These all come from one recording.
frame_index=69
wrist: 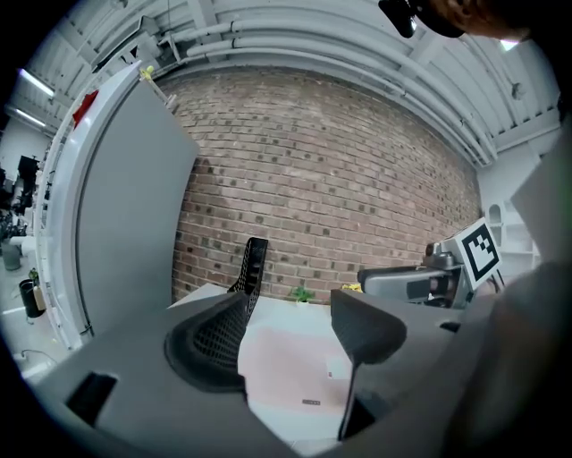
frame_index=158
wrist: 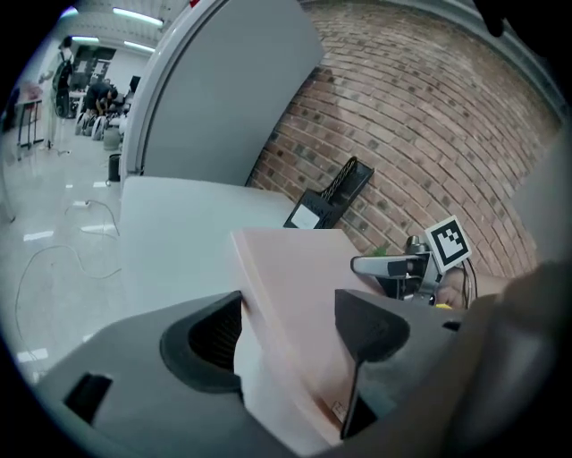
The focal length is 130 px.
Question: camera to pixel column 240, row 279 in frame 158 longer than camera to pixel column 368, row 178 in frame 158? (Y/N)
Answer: N.

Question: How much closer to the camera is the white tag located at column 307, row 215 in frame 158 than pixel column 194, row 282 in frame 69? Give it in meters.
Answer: 0.316 metres.

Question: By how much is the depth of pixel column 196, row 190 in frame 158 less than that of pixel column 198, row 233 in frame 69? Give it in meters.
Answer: 0.381 metres.

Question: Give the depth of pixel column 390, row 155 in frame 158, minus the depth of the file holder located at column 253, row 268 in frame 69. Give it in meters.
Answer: -0.258 metres.

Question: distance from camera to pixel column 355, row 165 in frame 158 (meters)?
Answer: 0.470 metres.

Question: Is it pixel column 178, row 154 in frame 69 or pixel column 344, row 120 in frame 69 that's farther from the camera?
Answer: Pixel column 344, row 120 in frame 69.

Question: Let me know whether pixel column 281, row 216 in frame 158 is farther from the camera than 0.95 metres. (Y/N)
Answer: N.

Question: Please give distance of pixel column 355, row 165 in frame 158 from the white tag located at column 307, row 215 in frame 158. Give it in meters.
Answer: 0.330 metres.

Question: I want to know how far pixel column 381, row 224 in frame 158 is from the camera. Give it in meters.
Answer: 0.467 metres.

